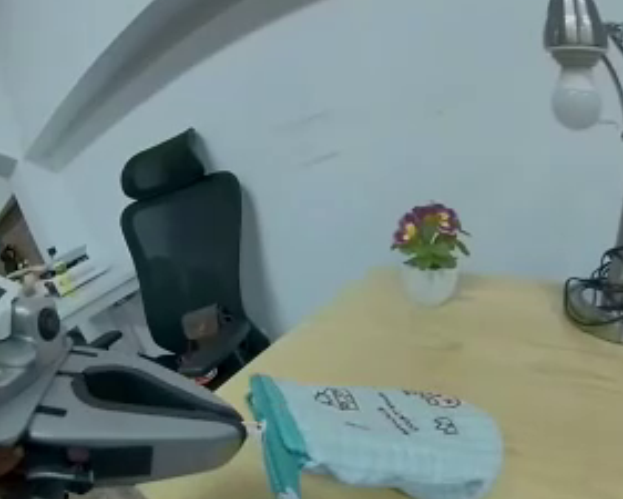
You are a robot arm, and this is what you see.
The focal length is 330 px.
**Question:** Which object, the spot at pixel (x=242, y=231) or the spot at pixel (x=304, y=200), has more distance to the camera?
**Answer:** The spot at pixel (x=242, y=231) is further.

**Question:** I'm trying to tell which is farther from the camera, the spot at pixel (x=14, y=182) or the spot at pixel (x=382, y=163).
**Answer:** Looks like the spot at pixel (x=14, y=182).

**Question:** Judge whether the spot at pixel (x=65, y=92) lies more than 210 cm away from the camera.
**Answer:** nope

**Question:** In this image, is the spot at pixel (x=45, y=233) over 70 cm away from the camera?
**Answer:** yep

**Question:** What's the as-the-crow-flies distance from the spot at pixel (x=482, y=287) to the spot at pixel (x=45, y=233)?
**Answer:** I'd say 222.2 cm.

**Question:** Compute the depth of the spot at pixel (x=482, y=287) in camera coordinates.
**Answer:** 54.9 cm from the camera.

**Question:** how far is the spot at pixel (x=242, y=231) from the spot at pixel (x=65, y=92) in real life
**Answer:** It comes to 92.7 cm.

